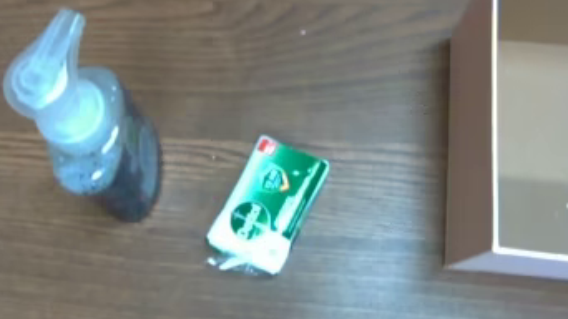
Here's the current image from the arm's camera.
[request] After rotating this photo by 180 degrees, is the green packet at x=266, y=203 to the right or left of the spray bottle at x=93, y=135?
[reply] left
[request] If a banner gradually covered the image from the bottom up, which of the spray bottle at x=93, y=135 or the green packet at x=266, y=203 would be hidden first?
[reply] the green packet
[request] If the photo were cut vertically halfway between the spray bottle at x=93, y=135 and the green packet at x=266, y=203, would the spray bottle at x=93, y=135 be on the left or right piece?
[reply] left
